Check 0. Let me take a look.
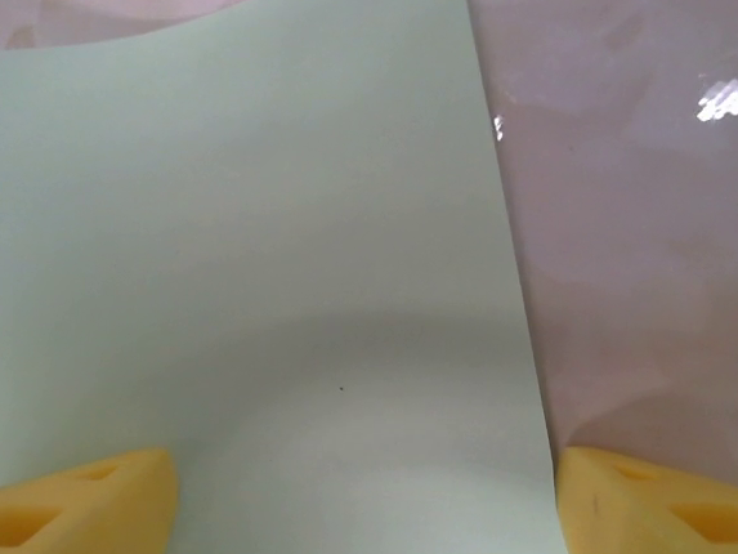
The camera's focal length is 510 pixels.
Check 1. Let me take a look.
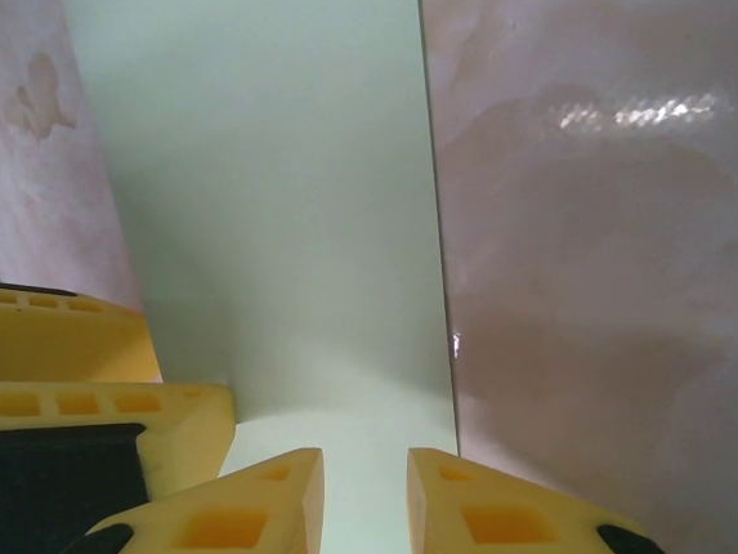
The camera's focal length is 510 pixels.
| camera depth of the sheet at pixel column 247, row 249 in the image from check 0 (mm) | 102 |
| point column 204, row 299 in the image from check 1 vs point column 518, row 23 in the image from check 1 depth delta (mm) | 64 |
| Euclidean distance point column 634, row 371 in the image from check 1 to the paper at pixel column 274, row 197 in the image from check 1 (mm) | 77 |
